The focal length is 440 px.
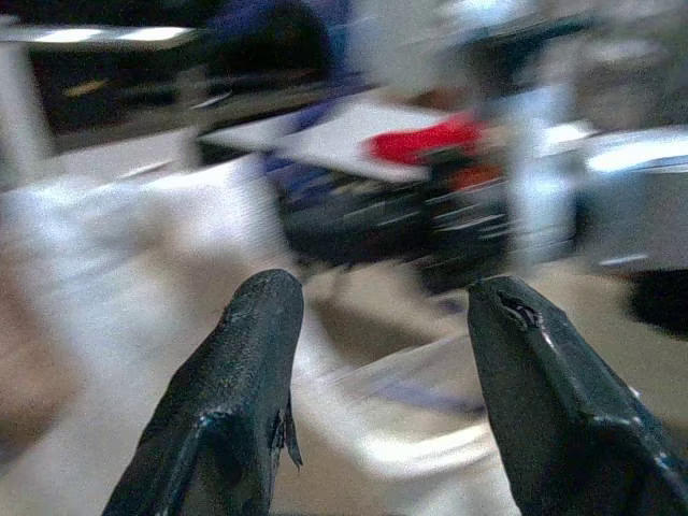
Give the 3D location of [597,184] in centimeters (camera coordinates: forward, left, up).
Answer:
(18.1, -10.4, 3.1)

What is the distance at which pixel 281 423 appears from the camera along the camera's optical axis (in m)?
0.08

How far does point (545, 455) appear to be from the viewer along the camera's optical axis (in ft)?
0.21

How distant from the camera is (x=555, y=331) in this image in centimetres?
7.0

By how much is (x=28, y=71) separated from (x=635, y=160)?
112.4 centimetres

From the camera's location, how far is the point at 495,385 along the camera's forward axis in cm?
8.3

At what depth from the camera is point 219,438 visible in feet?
0.19

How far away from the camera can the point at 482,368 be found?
0.09 m

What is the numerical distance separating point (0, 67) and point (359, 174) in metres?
0.78

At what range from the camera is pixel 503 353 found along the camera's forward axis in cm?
7.9

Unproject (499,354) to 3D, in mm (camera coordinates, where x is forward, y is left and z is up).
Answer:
(80, -28, -18)

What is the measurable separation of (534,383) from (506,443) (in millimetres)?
17

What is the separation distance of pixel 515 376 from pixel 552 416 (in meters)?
0.01

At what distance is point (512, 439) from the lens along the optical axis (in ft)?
0.24

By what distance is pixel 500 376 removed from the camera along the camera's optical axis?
0.262 ft

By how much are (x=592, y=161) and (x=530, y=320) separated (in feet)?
0.46

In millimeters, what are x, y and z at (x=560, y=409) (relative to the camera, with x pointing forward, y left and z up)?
(61, -30, -21)

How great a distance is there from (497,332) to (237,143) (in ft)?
2.83
